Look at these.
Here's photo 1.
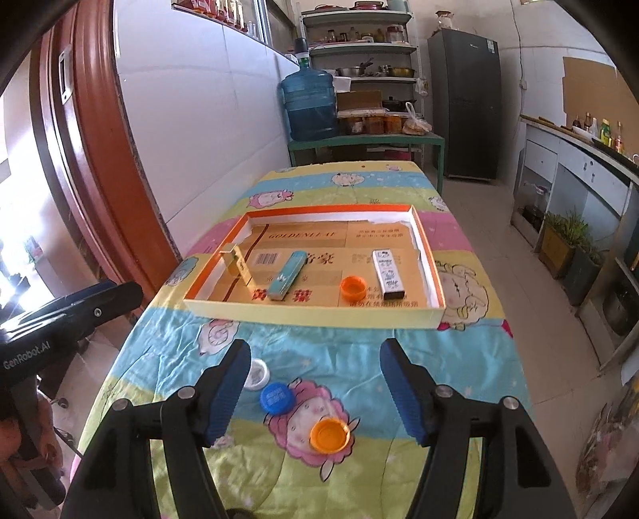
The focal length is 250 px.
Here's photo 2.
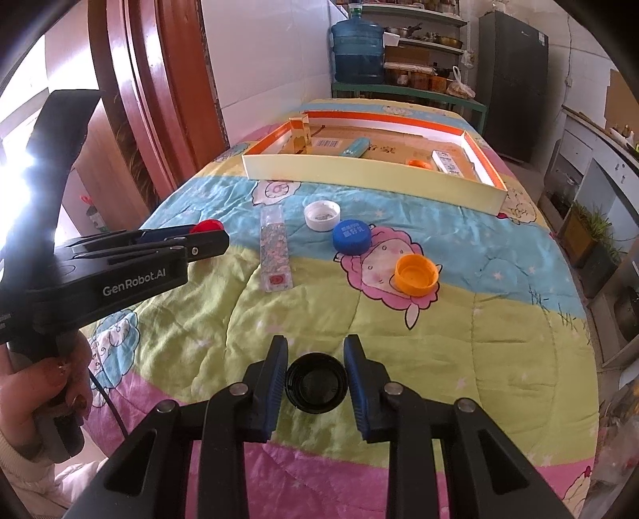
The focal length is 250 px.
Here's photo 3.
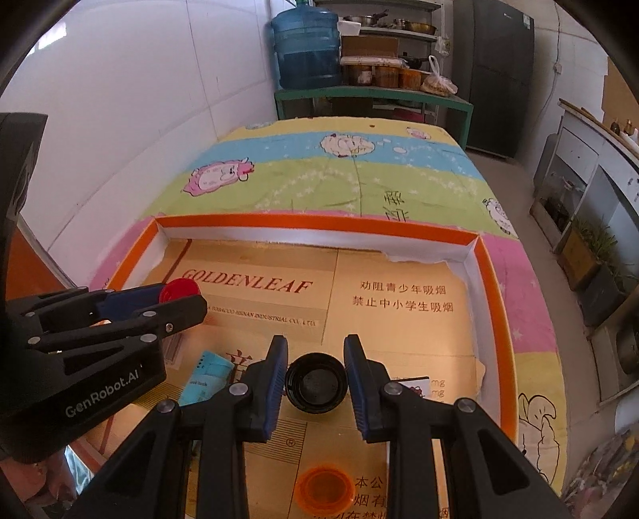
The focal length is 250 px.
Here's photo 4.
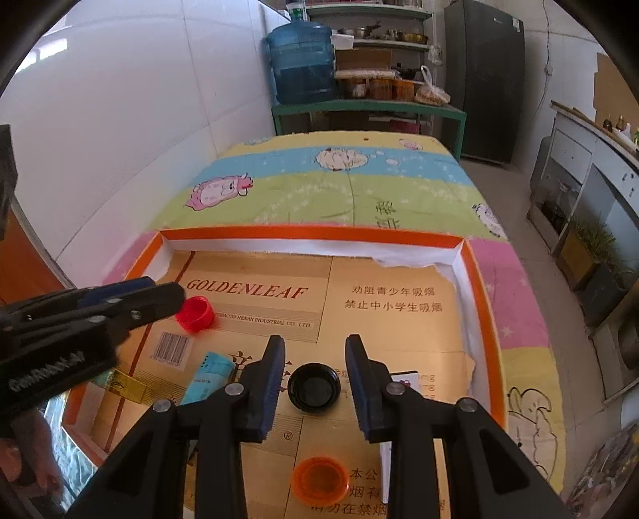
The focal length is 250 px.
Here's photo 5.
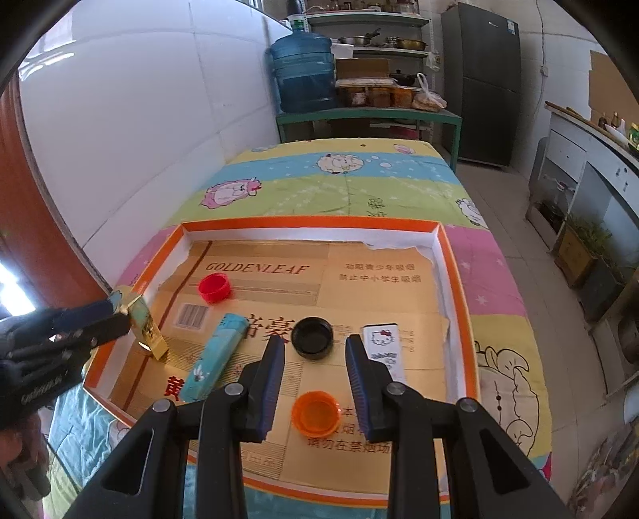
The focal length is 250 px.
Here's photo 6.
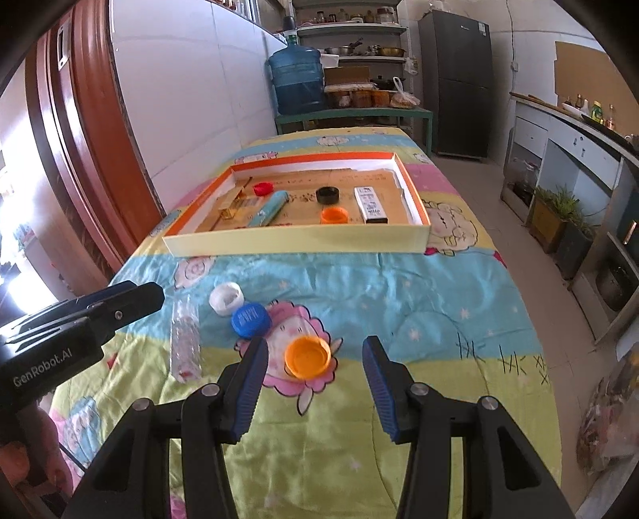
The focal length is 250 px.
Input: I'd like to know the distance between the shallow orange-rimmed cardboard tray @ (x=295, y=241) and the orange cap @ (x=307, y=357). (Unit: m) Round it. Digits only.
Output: 0.12
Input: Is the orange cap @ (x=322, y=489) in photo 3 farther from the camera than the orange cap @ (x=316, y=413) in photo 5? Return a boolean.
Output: false
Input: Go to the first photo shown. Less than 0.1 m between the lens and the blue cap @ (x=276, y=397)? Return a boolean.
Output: false
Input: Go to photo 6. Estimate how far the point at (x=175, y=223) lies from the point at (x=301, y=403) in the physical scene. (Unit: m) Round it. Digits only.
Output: 0.27
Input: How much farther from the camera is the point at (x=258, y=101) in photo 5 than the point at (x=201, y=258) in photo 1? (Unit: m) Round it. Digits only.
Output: 0.30
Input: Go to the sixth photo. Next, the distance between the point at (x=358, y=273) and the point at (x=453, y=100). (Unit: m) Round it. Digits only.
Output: 2.29
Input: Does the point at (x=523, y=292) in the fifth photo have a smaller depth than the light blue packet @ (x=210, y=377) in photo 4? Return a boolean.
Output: false
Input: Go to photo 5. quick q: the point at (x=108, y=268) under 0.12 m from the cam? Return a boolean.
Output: false
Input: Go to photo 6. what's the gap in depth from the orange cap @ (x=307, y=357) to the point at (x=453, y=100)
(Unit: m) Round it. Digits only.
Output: 1.30
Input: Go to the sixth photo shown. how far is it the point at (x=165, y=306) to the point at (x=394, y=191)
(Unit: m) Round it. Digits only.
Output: 0.32
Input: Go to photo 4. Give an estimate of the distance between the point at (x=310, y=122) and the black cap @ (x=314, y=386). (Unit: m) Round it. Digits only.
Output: 1.83
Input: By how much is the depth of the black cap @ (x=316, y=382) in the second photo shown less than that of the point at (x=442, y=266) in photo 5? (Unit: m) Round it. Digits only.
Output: 0.08
